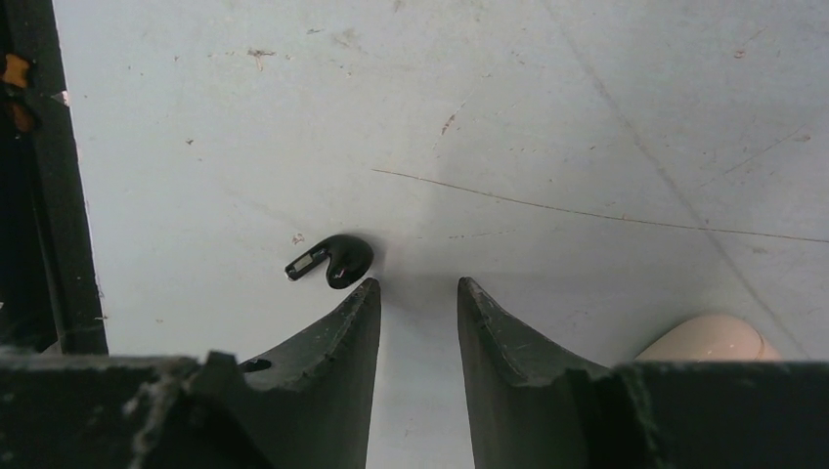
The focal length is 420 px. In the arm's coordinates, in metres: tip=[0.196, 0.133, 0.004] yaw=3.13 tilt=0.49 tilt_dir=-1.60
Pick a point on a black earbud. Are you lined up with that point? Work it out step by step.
Black earbud: at (349, 251)
Going straight down, the gripper lands at: (415, 282)
Error right in the image ~ -0.022 m
Error up in the image ~ 0.015 m
Image right, in the arm's axes = (cos(yaw), sin(yaw)) = (cos(3.13), sin(3.13)) = (-1.000, 0.012)
Image up, in the arm's axes = (-sin(yaw), cos(yaw)) = (-0.012, -1.000)
Move = error right * image right + error up * image up = -0.022 * (-1.000, 0.012) + 0.015 * (-0.012, -1.000) = (0.022, -0.015) m
New position = tip + move = (0.196, 0.133) + (0.022, -0.015) = (0.218, 0.118) m
Length of the move = sqrt(0.022**2 + (-0.015)**2) = 0.027 m
Lined up (within 0.02 m)? 0.027 >= 0.02, so no
